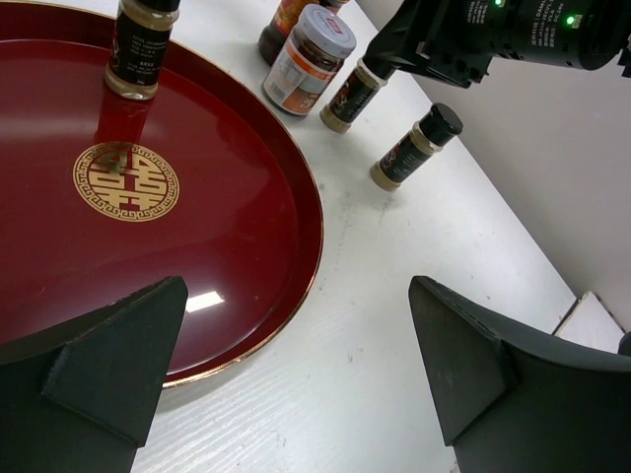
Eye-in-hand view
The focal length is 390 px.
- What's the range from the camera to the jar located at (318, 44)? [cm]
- 35.6 cm.
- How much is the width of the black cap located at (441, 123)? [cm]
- It's about 3.9 cm across.
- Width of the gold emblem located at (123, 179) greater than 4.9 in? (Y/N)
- N
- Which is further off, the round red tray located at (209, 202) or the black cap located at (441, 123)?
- That would be the black cap.
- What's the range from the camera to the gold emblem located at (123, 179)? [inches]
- That's 10.7 in.
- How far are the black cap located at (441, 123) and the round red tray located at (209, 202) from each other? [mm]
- About 238 mm.
